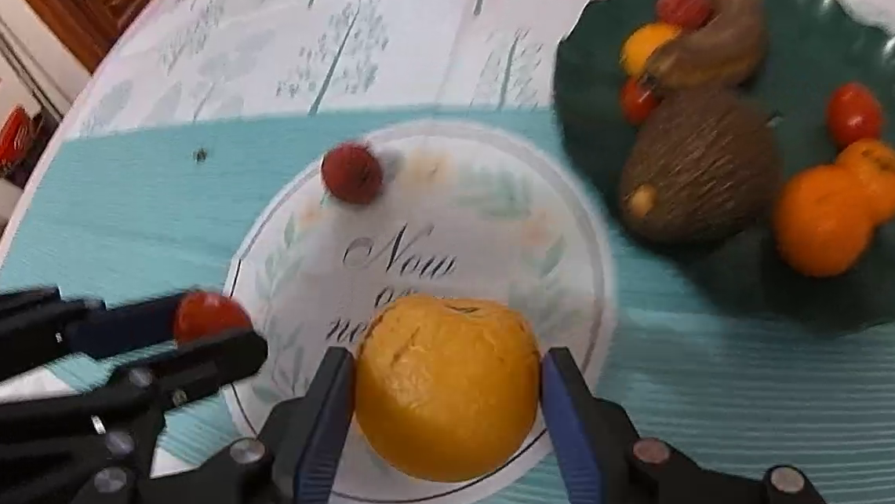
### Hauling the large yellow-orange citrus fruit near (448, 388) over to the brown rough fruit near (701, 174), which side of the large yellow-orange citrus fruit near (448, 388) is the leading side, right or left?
right

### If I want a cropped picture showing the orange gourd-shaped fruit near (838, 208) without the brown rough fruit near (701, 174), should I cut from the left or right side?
left

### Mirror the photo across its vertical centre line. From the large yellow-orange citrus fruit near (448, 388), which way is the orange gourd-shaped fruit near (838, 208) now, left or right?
left

